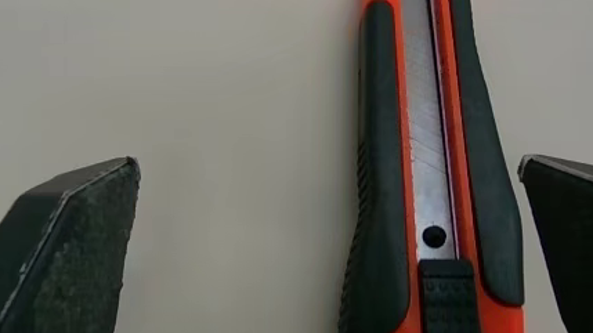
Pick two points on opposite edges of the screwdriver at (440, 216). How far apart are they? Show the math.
Actual size ~ 3.6 cm
Edge pixels: (358, 216), (519, 216)
Size in the image = 519 - 358 = 161 px
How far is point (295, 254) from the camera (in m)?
0.13
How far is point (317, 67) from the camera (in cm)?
16.0
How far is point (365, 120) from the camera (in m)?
0.14
